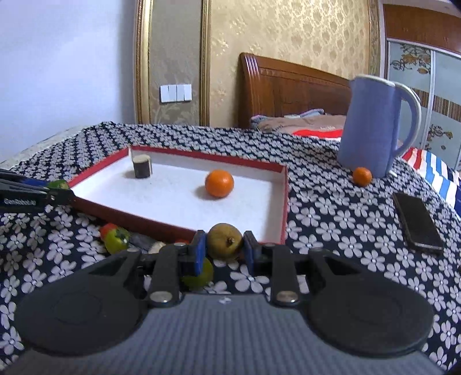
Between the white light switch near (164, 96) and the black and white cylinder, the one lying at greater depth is the white light switch.
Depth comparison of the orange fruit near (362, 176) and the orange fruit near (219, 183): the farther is the orange fruit near (362, 176).
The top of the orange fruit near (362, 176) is 1 inch above the work surface.
